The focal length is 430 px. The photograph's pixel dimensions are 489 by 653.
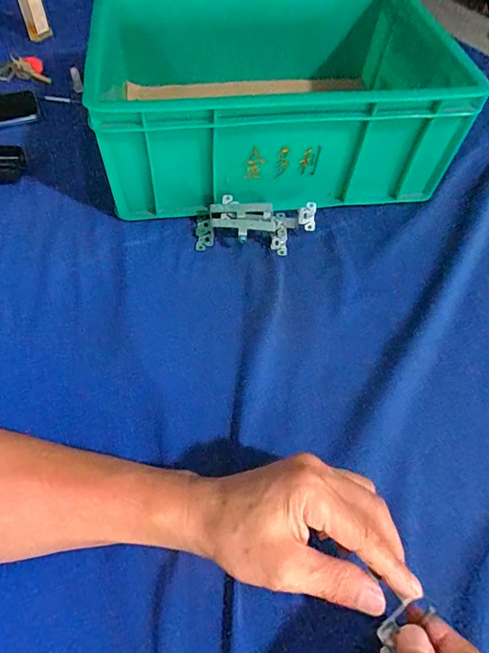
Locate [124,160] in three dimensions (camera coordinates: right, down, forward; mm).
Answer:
(-122, -169, 423)

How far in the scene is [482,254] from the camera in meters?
0.489

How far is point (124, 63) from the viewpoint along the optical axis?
21.43 inches

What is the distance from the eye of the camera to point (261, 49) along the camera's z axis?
608 millimetres

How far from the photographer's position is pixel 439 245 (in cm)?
49.8

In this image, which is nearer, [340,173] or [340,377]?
[340,377]

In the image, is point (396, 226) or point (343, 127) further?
point (396, 226)

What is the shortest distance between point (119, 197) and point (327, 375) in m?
0.294

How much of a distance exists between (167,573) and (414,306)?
0.333 m

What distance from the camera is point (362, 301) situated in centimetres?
45.3

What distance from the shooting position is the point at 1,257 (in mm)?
457

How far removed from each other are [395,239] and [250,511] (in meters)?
0.361

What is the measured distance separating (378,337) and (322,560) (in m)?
0.228

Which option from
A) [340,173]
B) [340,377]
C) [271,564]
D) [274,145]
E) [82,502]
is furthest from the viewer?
[340,173]

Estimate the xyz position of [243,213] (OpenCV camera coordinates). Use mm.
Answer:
(-1, -128, 476)

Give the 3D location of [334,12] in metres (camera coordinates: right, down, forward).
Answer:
(0.126, -0.440, 0.585)

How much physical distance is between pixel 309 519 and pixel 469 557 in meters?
0.153

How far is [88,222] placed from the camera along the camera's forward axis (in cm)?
48.0

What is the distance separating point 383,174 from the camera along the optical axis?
1.620 feet

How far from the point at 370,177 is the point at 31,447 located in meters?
0.439

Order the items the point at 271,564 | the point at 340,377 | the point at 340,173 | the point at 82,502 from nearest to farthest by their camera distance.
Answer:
the point at 271,564, the point at 82,502, the point at 340,377, the point at 340,173

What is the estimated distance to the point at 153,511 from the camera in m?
0.281

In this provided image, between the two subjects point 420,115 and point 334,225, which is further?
point 334,225
